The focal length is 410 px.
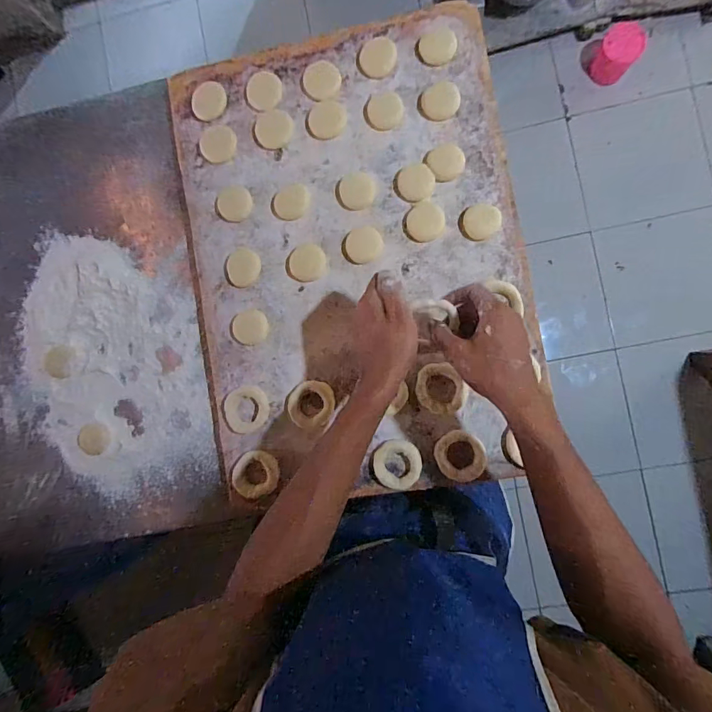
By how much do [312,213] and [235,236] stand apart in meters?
0.108

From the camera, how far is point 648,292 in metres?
1.343

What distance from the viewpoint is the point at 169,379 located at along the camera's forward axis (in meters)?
0.582

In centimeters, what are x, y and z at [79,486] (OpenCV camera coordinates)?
(-40.2, 19.0, 60.1)

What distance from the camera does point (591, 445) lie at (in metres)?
1.372

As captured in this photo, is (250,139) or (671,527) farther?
(671,527)

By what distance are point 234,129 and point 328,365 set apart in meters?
0.338

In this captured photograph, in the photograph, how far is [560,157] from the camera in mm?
1382

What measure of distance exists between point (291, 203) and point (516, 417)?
0.384m

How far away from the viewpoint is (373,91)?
20.84 inches

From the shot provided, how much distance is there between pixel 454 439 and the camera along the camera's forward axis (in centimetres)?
49.4

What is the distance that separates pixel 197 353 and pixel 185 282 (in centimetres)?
10.1

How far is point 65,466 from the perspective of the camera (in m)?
0.604

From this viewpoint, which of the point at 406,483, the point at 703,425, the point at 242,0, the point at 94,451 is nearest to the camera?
the point at 406,483

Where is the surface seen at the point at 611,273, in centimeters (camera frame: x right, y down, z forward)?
(82.7, -26.7, 133.8)

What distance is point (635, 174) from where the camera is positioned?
131.8 cm

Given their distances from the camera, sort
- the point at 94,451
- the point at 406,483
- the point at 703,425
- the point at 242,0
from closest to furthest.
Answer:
the point at 406,483 < the point at 94,451 < the point at 703,425 < the point at 242,0

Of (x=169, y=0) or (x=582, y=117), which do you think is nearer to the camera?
(x=582, y=117)

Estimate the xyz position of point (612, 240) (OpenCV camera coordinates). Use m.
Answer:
(0.828, -0.372, 1.336)

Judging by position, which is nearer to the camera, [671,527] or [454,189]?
[454,189]

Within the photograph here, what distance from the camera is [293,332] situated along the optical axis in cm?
53.5

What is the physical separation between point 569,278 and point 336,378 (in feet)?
3.658

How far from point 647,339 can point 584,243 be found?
0.398 metres
